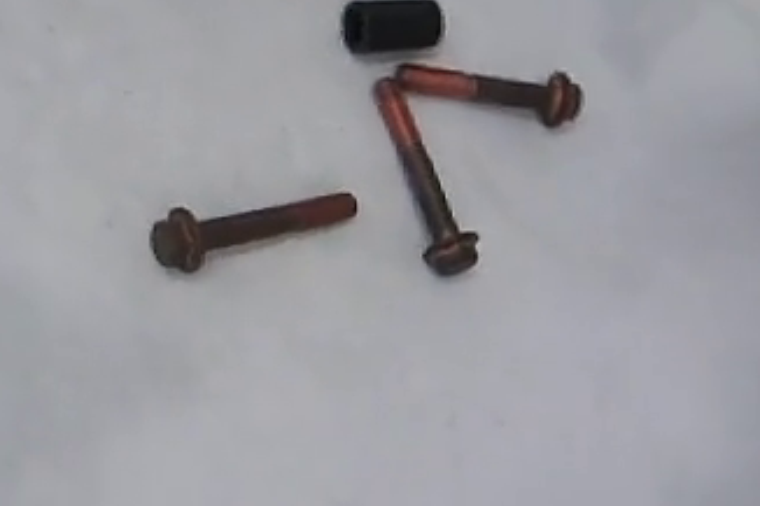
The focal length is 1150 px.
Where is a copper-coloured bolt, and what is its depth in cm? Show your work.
Location: (556, 101)
Edges: (403, 90), (582, 101)
Apparent size = sqrt((582 - 403)^2 + (101 - 90)^2) = 179 px
Physical size: about 6.9 cm
Depth = focal length * physical size / apparent size = 1150 * 6.9 / 179 = 44.3 cm
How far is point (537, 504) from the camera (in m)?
0.39
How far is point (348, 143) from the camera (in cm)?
39.5
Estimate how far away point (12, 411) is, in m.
0.32
